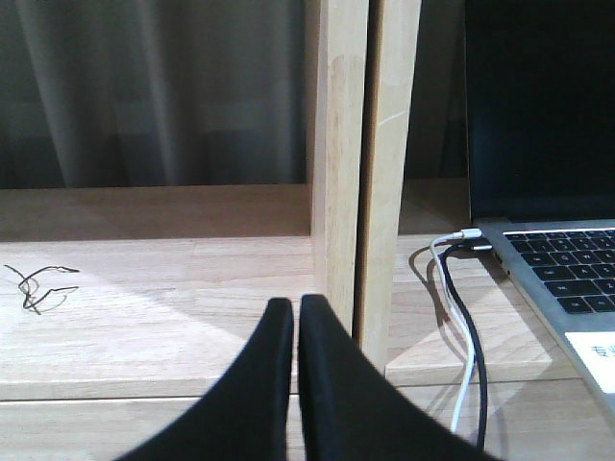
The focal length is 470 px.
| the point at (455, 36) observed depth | 22 inches |
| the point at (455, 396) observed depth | 13 inches |
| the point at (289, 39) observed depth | 23 inches |
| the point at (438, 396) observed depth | 13 inches |
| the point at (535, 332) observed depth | 13 inches |
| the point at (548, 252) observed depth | 16 inches |
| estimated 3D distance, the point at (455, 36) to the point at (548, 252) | 11 inches |
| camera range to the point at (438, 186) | 22 inches |
